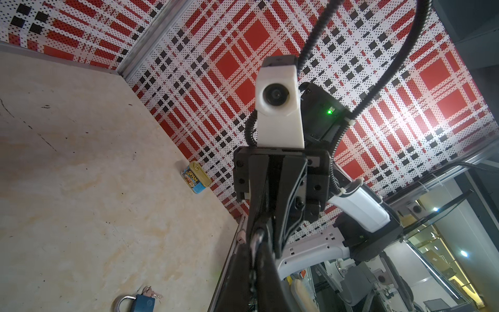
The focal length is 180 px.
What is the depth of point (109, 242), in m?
0.334
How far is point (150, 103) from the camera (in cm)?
73.1
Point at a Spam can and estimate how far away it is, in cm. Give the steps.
Position in the image: (195, 176)
Endpoints: (187, 183), (203, 171)
Size in pixels = sqrt((203 - 187)^2 + (183 - 171)^2) = 20 px
Actual size: about 6.8 cm
Distance = focal length * actual size / size in pixels = 180 * 6.8 / 20 = 61.2 cm
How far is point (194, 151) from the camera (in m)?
0.756
